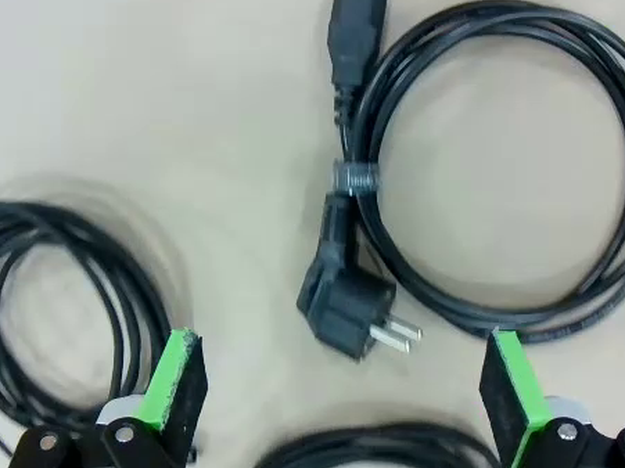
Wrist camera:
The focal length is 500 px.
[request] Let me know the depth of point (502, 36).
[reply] About 0.203 meters.
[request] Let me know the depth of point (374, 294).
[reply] About 0.203 meters.
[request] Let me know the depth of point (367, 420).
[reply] About 0.240 meters.
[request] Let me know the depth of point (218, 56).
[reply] About 0.215 meters.
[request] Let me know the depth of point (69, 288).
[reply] About 0.240 meters.
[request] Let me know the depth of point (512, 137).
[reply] About 0.212 meters.
